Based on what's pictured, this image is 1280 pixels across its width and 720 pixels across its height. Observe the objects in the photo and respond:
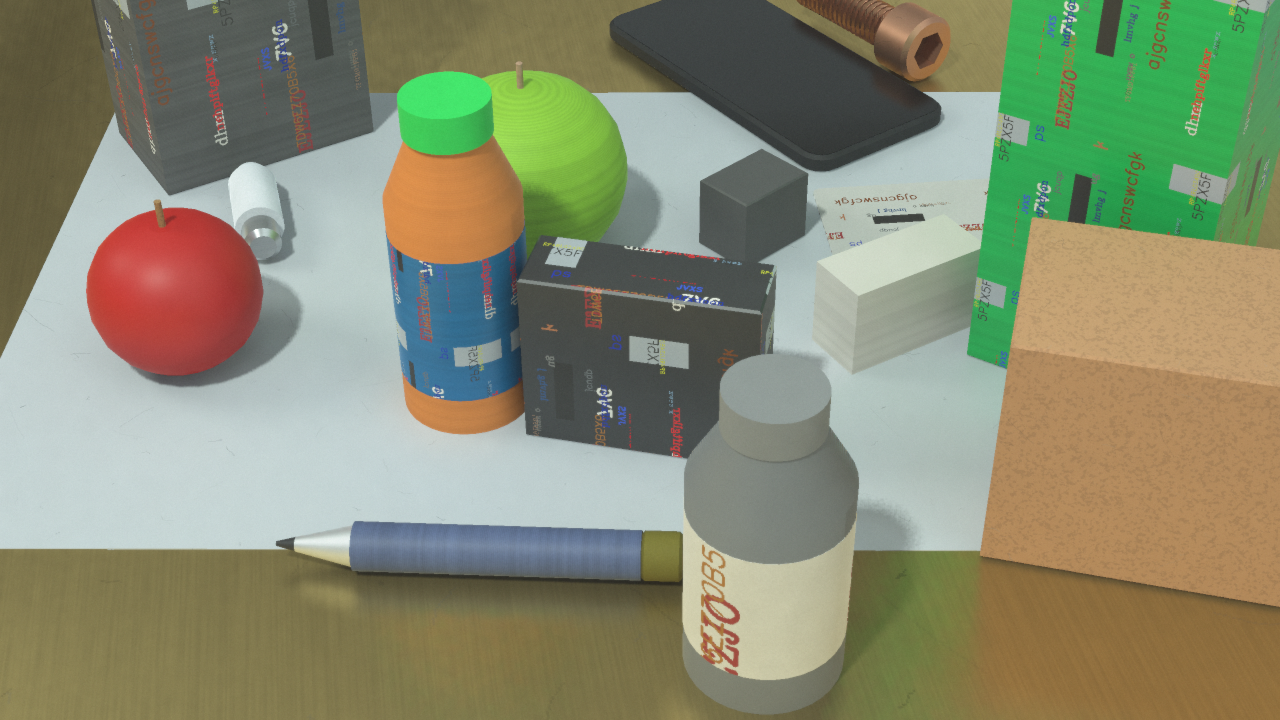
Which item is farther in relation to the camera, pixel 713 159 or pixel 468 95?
pixel 713 159

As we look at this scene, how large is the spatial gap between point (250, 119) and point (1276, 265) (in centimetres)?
41.3

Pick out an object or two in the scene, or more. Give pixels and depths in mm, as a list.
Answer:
- box (635, 341): 597 mm
- phone (778, 78): 812 mm

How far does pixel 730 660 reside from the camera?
52.4cm

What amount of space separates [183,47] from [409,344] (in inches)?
7.39

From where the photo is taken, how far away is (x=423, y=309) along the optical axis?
1.983 ft

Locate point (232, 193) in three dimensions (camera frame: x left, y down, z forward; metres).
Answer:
(0.163, -0.067, 0.731)

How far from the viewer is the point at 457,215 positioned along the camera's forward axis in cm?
58.2

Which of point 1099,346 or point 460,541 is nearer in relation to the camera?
point 1099,346

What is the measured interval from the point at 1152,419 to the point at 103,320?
0.35 m

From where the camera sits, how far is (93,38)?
86.5 cm

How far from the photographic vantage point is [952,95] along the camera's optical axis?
0.82 meters

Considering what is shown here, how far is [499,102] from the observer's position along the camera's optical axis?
2.209 feet

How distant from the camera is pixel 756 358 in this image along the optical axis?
500 mm

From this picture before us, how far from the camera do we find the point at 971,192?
75.2cm

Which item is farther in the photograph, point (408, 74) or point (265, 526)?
point (408, 74)

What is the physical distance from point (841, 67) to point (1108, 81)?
0.836 ft

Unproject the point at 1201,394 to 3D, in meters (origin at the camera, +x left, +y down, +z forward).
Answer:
(-0.162, 0.010, 0.525)
